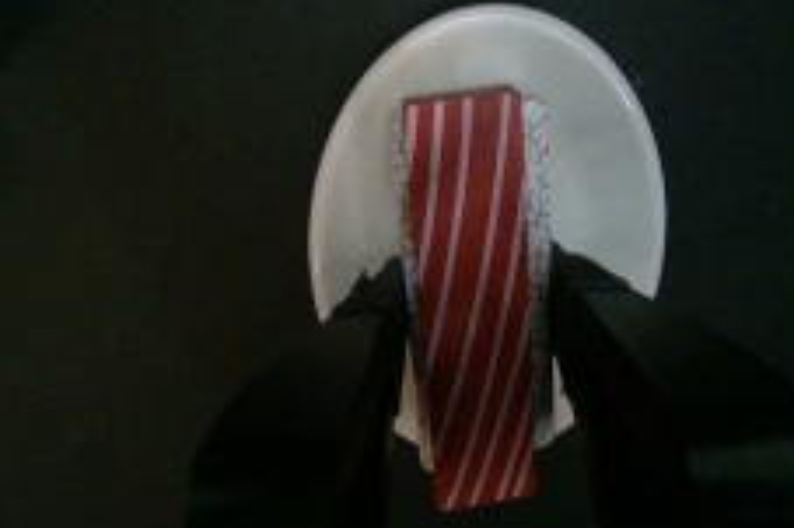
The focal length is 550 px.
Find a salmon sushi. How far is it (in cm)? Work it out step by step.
Location: (477, 295)
Edge pixels: (411, 303), (547, 293)
Apparent size = sqrt((547 - 411)^2 + (303 - 293)^2) = 136 px
Real size ≈ 3.2 cm
Depth = focal length * real size / apparent size = 550 * 3.2 / 136 = 12.9 cm
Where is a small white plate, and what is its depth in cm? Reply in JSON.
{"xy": [596, 155], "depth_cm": 15.4}
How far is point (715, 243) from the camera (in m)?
0.174
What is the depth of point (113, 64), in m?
0.148
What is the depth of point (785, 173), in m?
0.171
